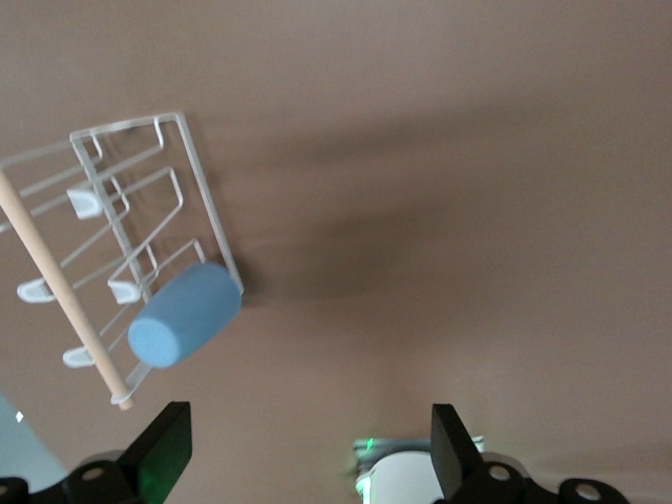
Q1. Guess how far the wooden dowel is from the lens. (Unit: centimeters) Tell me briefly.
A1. The wooden dowel is at a depth of 32.7 centimeters.

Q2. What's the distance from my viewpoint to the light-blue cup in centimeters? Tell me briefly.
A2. The light-blue cup has a depth from the camera of 39.1 centimeters.

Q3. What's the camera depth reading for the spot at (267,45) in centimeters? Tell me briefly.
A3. The z-distance from the camera to the spot at (267,45) is 37.9 centimeters.

